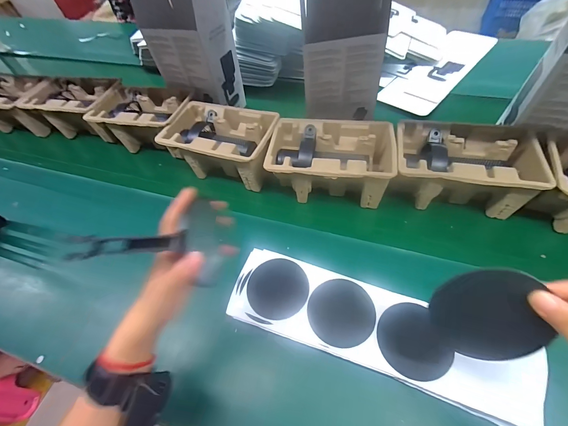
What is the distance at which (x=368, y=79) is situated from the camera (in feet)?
1.747

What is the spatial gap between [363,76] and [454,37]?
2.064ft

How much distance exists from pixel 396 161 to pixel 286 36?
19.23 inches

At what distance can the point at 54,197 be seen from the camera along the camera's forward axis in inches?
31.78

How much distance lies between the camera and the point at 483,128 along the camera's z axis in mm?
502

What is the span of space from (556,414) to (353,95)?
1.853 ft

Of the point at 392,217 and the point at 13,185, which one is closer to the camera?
the point at 392,217

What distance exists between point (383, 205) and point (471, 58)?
0.605 m

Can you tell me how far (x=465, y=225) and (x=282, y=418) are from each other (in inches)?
18.64

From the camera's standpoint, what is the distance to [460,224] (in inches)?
20.17

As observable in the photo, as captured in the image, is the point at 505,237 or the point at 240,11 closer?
the point at 505,237

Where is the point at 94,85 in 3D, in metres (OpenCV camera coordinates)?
(-0.495, -0.334, 0.717)

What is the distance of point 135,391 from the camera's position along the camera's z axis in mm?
281

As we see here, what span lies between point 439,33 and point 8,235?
1.327m

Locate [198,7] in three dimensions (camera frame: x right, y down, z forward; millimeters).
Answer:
(-168, -401, 536)

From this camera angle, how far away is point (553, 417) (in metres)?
0.335

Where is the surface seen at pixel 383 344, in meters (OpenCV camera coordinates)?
(0.133, 0.176, 0.367)

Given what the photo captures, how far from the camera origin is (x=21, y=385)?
3.179 ft

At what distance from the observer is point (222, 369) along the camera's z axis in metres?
0.461

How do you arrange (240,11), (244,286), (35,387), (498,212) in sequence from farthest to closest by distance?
(35,387), (240,11), (498,212), (244,286)

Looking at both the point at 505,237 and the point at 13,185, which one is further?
the point at 13,185

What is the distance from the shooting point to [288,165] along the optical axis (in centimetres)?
48.4

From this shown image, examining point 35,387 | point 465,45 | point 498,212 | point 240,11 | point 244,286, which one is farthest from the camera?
point 35,387
